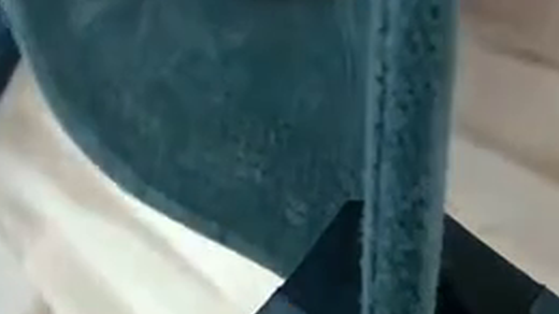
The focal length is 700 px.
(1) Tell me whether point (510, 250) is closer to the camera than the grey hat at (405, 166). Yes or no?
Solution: No
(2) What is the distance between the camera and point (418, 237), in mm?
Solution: Approx. 64 millimeters
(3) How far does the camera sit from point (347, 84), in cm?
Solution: Approx. 15 centimeters
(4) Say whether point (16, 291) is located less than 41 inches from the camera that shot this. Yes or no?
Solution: Yes
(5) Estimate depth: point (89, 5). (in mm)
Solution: Approx. 174 millimeters
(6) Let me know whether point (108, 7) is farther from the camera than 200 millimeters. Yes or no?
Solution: No
